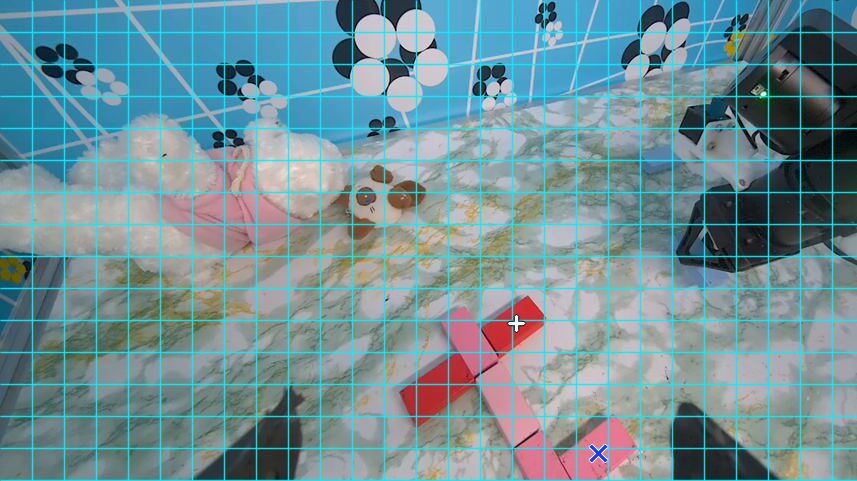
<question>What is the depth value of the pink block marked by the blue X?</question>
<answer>Approx. 31.1 cm</answer>
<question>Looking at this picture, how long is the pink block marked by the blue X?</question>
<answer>Approx. 5.9 cm</answer>
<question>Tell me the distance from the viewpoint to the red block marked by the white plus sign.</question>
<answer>Approx. 38.3 cm</answer>
